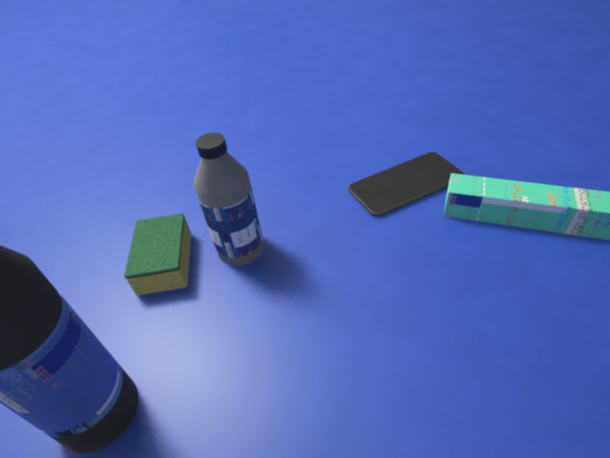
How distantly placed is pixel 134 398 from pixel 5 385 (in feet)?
0.44

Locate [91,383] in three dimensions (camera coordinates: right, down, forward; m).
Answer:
(-0.170, 0.123, 0.329)

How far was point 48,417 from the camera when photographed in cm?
31.5

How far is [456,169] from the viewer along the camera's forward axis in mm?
598

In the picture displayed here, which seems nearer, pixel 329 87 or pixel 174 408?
pixel 174 408

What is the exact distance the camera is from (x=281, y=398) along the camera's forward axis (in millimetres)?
390

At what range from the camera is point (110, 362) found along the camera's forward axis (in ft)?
1.17

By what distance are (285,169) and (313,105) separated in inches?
7.98

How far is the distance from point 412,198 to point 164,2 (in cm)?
122.7

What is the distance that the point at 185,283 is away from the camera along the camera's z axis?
1.611 feet

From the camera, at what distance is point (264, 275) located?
1.636ft

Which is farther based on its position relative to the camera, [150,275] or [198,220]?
[198,220]

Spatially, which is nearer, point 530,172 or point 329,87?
point 530,172

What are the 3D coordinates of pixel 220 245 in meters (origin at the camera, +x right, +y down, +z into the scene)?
(-0.101, 0.020, 0.493)

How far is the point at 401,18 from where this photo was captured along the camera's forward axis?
3.510 ft

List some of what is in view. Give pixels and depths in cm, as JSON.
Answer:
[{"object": "phone", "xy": [403, 184], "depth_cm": 58.4}, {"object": "sponge", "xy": [158, 254], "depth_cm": 48.6}, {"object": "bottle", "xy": [227, 202], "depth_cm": 44.2}, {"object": "box", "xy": [529, 205], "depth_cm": 49.2}]

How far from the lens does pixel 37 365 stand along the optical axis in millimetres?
281

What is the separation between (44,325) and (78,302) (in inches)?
9.35
